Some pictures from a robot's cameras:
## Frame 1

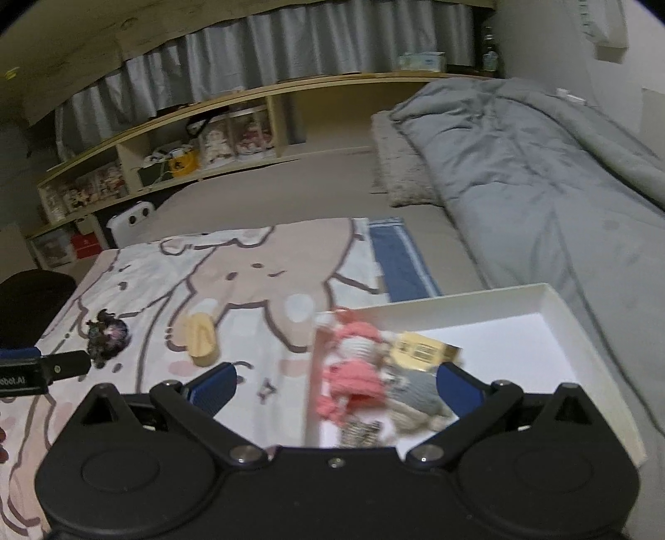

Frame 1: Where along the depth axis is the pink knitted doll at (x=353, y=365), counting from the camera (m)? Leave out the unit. 0.312
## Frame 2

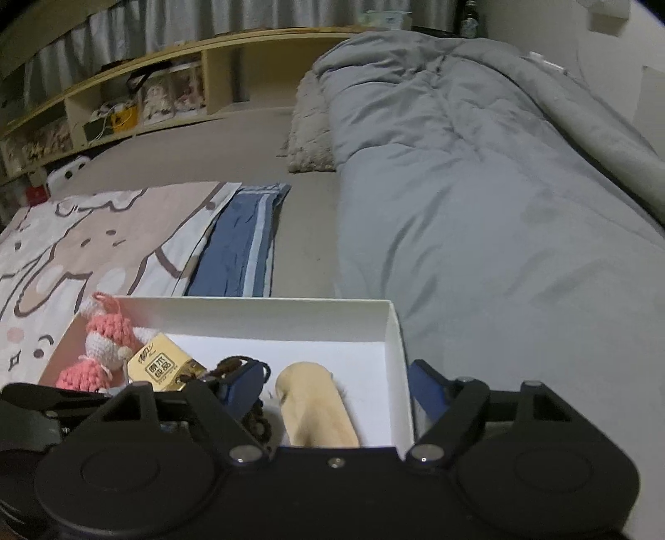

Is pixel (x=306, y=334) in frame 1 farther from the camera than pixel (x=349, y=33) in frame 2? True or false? False
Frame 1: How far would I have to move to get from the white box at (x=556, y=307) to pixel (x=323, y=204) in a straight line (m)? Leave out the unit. 0.606
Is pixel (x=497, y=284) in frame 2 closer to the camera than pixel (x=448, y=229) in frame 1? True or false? True
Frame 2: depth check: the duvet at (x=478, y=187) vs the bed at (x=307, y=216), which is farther bed
